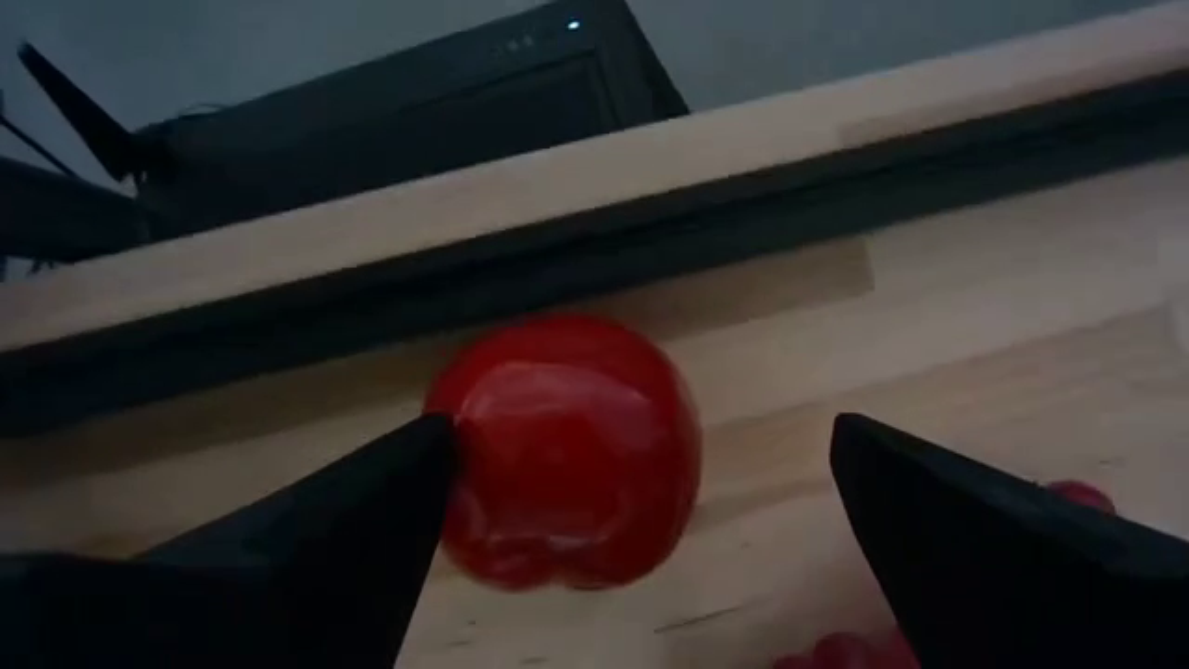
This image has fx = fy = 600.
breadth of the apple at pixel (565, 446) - 45 millimeters
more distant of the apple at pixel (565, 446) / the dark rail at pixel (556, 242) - the dark rail
